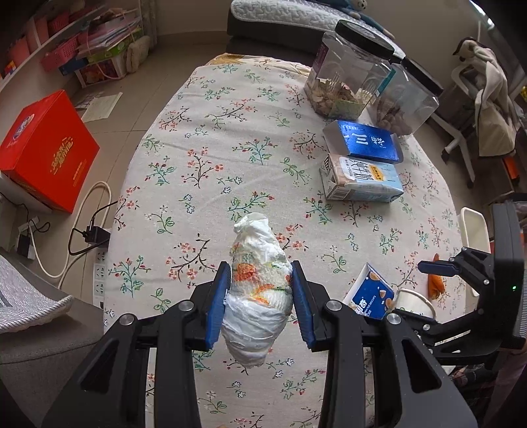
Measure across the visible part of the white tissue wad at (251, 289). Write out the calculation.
Real size ≈ 2.9 cm
Opposite edges: (230, 287), (291, 295)
Size in pixels = √((291 - 230)² + (295 - 287)²) = 62 px
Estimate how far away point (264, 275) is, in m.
0.089
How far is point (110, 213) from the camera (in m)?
0.451
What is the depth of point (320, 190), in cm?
25.0
